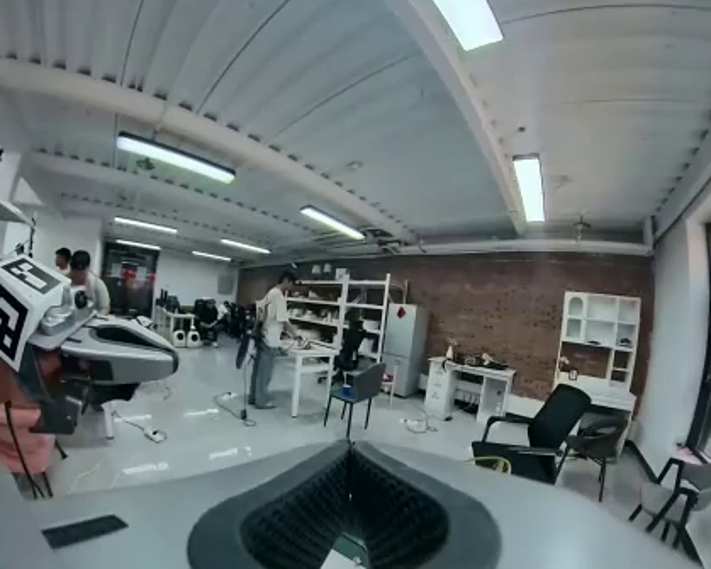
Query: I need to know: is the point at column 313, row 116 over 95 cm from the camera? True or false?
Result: True.
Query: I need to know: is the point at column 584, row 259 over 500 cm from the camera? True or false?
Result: False.
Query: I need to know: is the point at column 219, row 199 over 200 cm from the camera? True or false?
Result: True.
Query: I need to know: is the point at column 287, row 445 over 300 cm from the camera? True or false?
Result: False.
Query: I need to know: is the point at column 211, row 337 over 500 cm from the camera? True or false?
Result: True.
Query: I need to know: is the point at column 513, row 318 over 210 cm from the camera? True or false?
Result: True.
